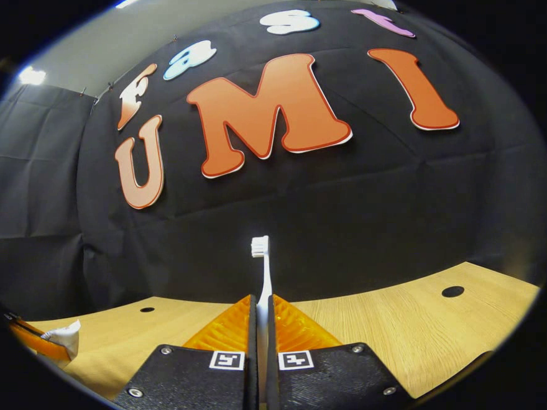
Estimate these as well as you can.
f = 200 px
Let me know the depth of the point at (x=271, y=193). I need it in millimeters.
=> 457 mm.
From where this photo was taken, how far away is the point at (x=165, y=350), in millimeters?
=> 55 mm.
Depth to the point at (x=137, y=131), please. I need it in millimeters.
=> 554 mm.
Estimate depth: the point at (x=365, y=241). I need it in millimeters.
=> 418 mm.
Does the point at (x=374, y=284) lie farther from the camera than the point at (x=112, y=165)? (yes/no)
=> No.
Tell me the distance from the camera to the point at (x=209, y=236). I need it in millimeters.
=> 519 mm.
I'd like to know the distance between the point at (x=209, y=236) and the point at (x=271, y=193). I need it in millimeters.
=> 222 mm.
